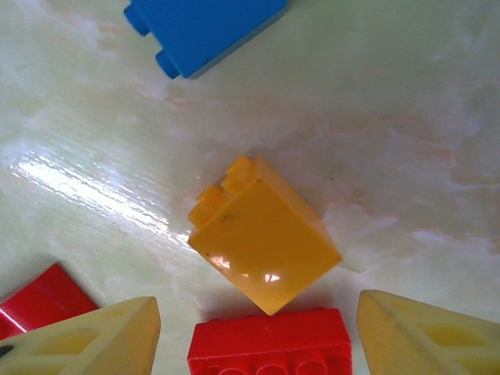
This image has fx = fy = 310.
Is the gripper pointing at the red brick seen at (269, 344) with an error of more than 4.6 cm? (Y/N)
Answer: N
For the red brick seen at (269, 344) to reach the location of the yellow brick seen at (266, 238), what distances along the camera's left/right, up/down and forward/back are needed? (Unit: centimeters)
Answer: 0.3 left, 4.6 up, 2.6 back
